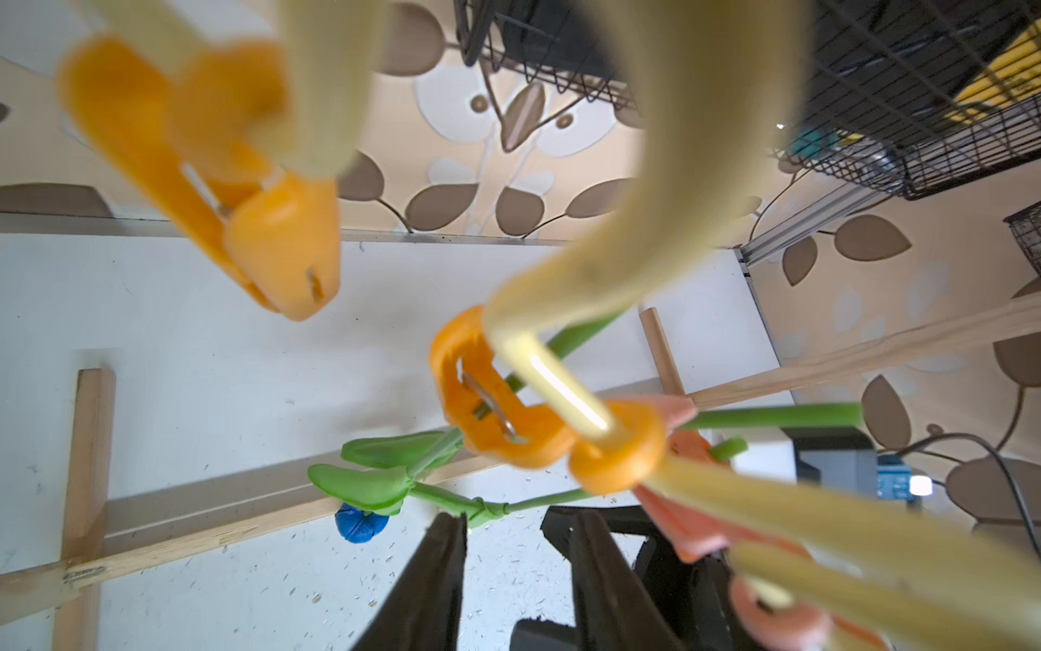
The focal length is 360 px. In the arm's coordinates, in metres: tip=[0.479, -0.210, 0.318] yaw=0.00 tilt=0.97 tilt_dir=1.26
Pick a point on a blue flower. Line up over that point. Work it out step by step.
Blue flower: at (359, 525)
Going straight down, the gripper lands at: (391, 514)
Gap right in the picture ≈ -0.027 m
Gap up in the picture ≈ -0.007 m
Picture right, in the arm's axes = (cos(yaw), sin(yaw)) = (cos(0.00), sin(0.00)) = (1.000, 0.000)
Picture up, in the arm's axes = (-sin(yaw), cos(yaw)) = (0.000, 1.000)
Move = gap right × picture right + gap up × picture up = -0.027 × (1.000, 0.000) + (-0.007) × (0.000, 1.000) = (-0.027, -0.007) m
Target = tip + move = (0.479, -0.210) + (-0.027, -0.007) = (0.452, -0.217) m
Distance to move = √((-0.027)² + (-0.007)²) = 0.028 m
Lined up already (within 0.02 m)? 0.028 ≥ 0.02, so no
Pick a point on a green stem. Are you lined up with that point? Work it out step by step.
Green stem: at (778, 416)
Going straight down, the gripper lands at: (391, 514)
Gap right in the picture ≈ 0.102 m
Gap up in the picture ≈ 0.033 m
Picture right, in the arm's axes = (cos(yaw), sin(yaw)) = (cos(0.00), sin(0.00)) = (1.000, 0.000)
Picture up, in the arm's axes = (-sin(yaw), cos(yaw)) = (0.000, 1.000)
Move = gap right × picture right + gap up × picture up = 0.102 × (1.000, 0.000) + 0.033 × (0.000, 1.000) = (0.102, 0.033) m
Target = tip + move = (0.479, -0.210) + (0.102, 0.033) = (0.581, -0.177) m
Distance to move = √(0.102² + 0.033²) = 0.107 m
Lined up (within 0.02 m)? 0.107 ≥ 0.02, so no
